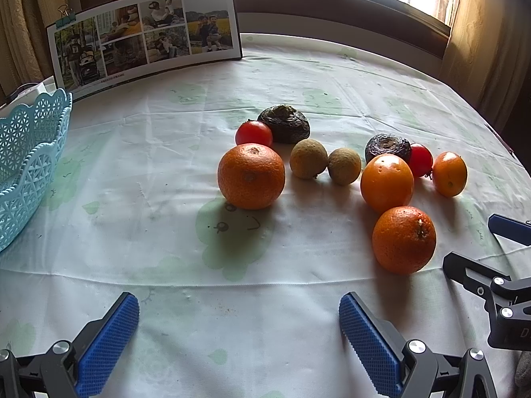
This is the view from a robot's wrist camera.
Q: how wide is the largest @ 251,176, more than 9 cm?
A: nope
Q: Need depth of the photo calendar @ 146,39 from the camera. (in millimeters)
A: 261
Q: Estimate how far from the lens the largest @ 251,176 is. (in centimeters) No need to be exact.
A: 13
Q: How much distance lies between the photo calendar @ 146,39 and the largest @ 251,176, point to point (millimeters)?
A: 313
